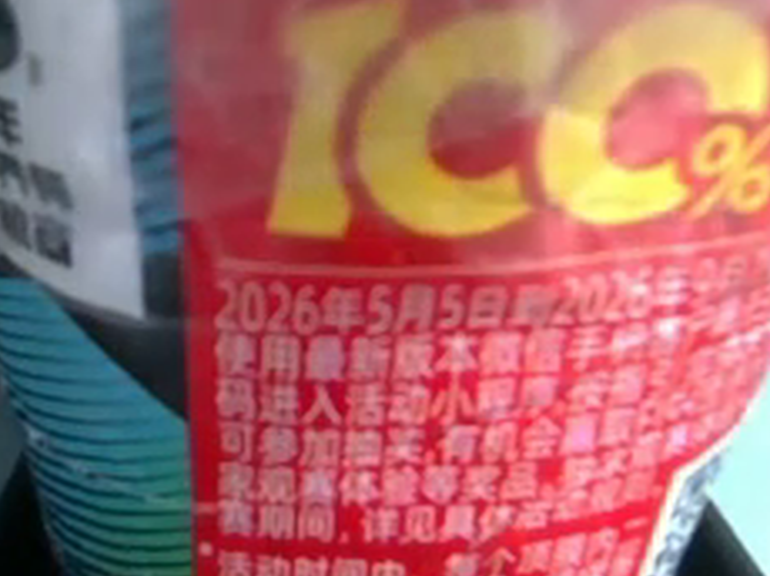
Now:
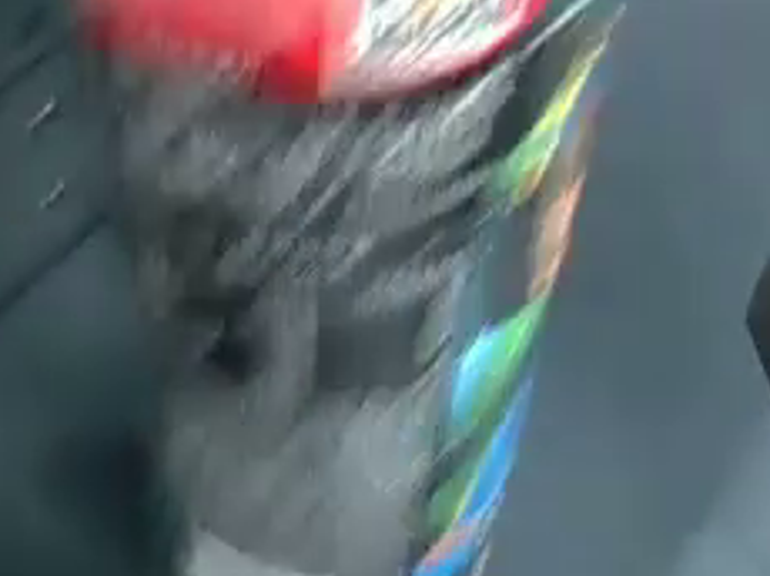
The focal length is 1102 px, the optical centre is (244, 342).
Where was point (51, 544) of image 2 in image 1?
out of view
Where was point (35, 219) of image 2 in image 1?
out of view
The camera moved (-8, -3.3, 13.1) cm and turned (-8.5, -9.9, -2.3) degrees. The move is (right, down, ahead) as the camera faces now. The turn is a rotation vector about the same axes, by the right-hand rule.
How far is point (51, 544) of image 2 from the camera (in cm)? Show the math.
Same point in image 1: out of view, so can't triangulate
Depth ≈ 22.4 cm
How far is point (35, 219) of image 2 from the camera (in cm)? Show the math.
Same point in image 1: out of view, so can't triangulate
Depth ≈ 24.9 cm
